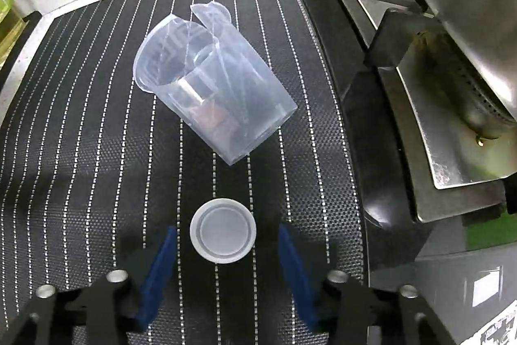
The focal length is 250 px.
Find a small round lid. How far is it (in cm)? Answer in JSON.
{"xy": [221, 229], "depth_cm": 12.3}
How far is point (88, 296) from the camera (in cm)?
6.4
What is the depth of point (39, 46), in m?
0.223
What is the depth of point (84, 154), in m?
0.159
